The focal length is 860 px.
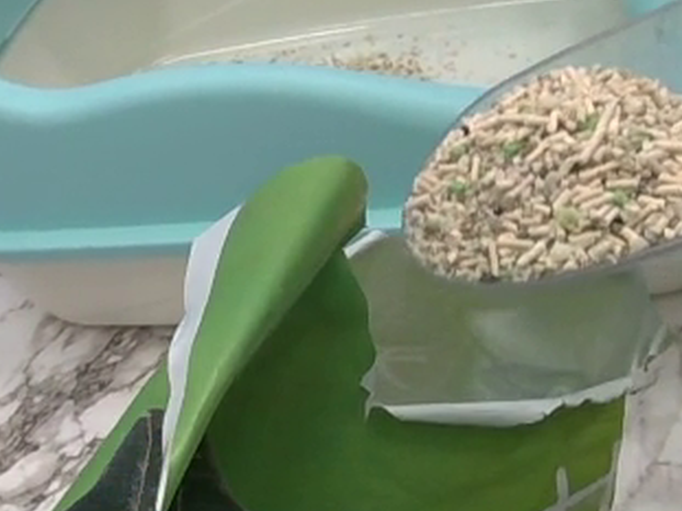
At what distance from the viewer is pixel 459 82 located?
0.60 metres

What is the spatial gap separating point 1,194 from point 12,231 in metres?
0.02

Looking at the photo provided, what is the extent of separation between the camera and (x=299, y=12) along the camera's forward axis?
2.171 ft

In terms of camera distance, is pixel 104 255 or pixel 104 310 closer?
pixel 104 255

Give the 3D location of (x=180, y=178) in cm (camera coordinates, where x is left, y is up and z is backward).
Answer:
(7.4, 3.5, -39.2)

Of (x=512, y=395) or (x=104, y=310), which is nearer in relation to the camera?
(x=512, y=395)

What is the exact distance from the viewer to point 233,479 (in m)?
0.14

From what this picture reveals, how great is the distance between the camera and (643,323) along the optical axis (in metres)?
0.21

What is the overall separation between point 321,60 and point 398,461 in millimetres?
506

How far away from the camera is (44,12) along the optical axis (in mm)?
596

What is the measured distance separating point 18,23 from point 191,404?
1.737 feet

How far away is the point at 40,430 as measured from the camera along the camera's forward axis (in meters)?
0.45

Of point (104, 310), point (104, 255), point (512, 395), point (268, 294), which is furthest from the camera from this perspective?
point (104, 310)

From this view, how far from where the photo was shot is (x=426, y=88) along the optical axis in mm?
371

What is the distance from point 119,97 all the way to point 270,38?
1.025ft

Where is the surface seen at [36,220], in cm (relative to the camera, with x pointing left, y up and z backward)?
(15.2, 1.8, -41.5)

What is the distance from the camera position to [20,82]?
1.865 feet

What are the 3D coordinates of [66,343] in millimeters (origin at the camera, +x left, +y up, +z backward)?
(164, -52, -495)

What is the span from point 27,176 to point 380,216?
0.551 feet

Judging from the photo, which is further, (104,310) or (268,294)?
(104,310)

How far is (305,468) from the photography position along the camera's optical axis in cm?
16.1

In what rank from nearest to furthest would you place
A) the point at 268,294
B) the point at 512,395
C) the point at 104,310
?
1. the point at 268,294
2. the point at 512,395
3. the point at 104,310

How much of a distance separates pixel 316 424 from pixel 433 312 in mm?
56
